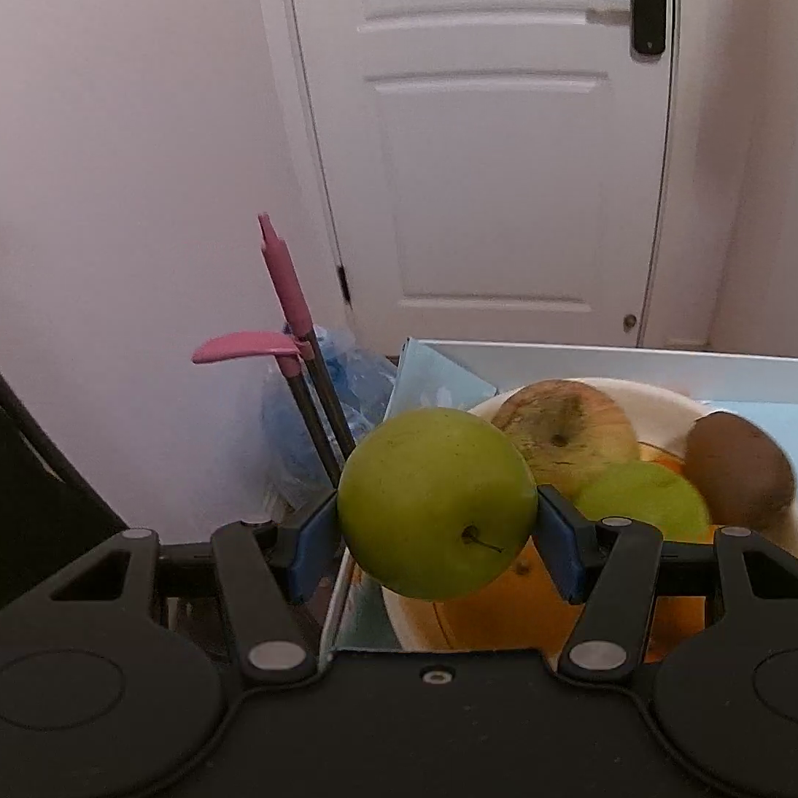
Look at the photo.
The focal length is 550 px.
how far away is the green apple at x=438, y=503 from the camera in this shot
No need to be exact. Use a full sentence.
The green apple at x=438, y=503 appears at a camera distance of 12 cm.
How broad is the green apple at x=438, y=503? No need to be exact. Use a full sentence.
Edge to edge, the green apple at x=438, y=503 spans 5 cm.
